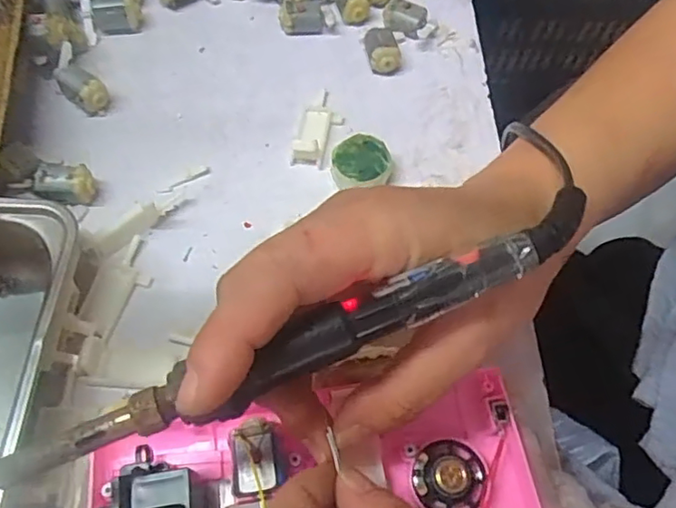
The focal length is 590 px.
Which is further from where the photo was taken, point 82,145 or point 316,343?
point 82,145

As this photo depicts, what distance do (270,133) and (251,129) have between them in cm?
1.2

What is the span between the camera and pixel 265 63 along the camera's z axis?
1.243 feet

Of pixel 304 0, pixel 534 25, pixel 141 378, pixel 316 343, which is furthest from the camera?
pixel 534 25

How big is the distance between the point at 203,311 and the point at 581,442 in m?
0.217

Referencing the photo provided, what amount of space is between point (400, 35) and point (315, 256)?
0.916 ft

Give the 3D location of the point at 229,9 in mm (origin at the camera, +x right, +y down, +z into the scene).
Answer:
(-74, -167, 401)

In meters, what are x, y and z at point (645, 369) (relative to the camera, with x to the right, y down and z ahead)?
(0.168, 0.063, 0.320)

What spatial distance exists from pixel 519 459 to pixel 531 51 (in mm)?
878

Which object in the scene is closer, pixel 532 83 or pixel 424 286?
pixel 424 286

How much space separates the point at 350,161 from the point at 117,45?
0.178 metres

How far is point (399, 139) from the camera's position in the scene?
0.352 metres

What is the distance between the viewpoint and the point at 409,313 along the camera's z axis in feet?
0.571

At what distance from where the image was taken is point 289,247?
0.525 ft

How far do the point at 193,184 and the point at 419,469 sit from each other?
0.639 feet

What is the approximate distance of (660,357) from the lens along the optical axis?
315mm

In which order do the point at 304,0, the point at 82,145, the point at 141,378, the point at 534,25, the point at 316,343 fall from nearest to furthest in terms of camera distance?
the point at 316,343 < the point at 141,378 < the point at 82,145 < the point at 304,0 < the point at 534,25

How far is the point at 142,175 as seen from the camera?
33.1 centimetres

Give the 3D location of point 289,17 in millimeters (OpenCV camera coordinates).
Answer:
(-32, -154, 383)

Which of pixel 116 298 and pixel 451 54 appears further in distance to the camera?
pixel 451 54

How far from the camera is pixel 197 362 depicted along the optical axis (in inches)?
5.99

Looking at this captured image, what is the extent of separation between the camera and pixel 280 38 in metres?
0.392

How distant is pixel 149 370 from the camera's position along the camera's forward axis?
27.8 cm
